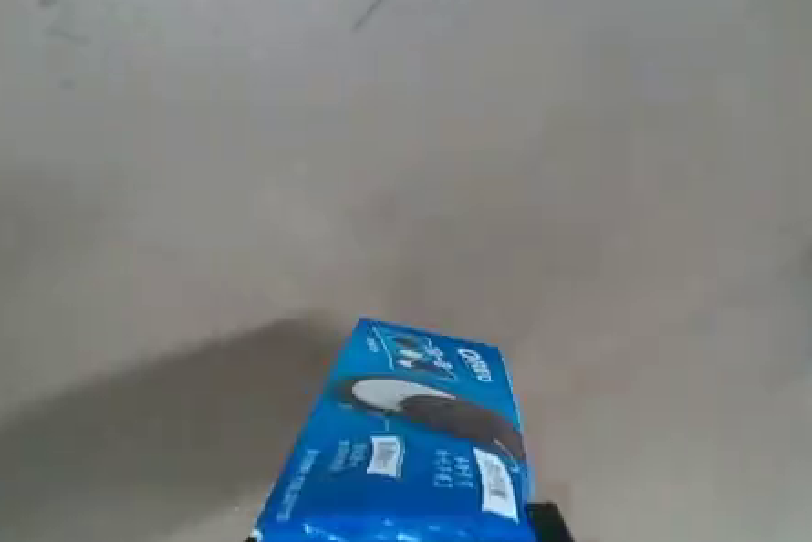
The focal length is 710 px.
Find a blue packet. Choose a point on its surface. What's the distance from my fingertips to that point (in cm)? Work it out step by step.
Where the fingertips would meet: at (418, 528), depth ≈ 15.6 cm
Blue packet: at (395, 515), depth ≈ 12.2 cm
Forward = object depth - fingertip depth = 12.2 - 15.6 = -3.4 cm
Right of the fingertips ≈ -0.2 cm
Down from the fingertips ≈ -1.4 cm
Total distance = sqrt(forward^2 + right^2 + down^2) = sqrt((-3.4)^2 + (-0.2)^2 + (-1.4)^2) = 3.7 cm
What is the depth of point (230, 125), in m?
0.292
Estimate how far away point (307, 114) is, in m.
0.306
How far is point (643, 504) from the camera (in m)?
0.488
